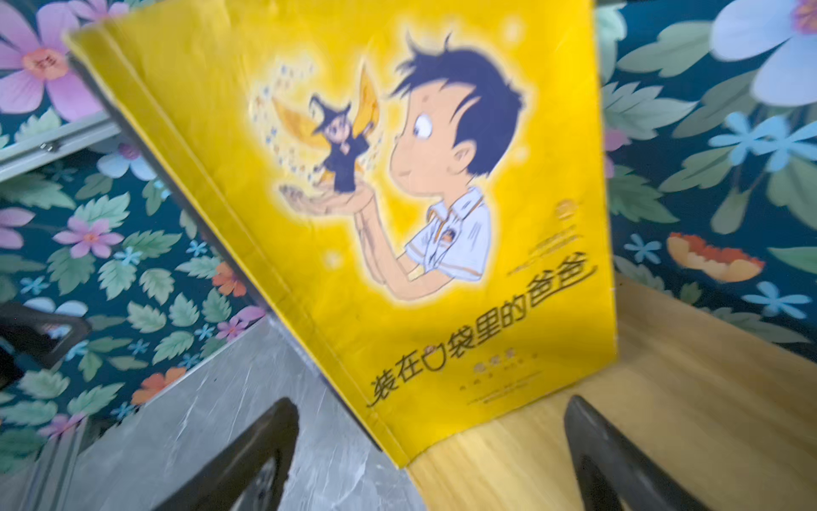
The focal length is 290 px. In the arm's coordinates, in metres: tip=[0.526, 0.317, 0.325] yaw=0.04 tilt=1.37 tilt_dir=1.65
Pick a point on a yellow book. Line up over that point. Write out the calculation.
Yellow book: at (398, 265)
Going straight down, the gripper lands at: (466, 496)
Offset right in the image ~ -0.006 m
Offset up in the image ~ 0.048 m
Image right, in the arm's axes = (cos(yaw), sin(yaw)) = (cos(0.04), sin(0.04)) = (0.999, 0.040)
Image up, in the arm's axes = (-sin(yaw), cos(yaw)) = (-0.040, 0.999)
Move = offset right * image right + offset up * image up = -0.006 * (0.999, 0.040) + 0.048 * (-0.040, 0.999) = (-0.008, 0.048) m
Target = tip + move = (0.526, 0.317) + (-0.008, 0.048) = (0.518, 0.365) m
Length of the move = sqrt((-0.008)**2 + 0.048**2) = 0.049 m
Lined up already (within 0.02 m)? 0.049 >= 0.02, so no
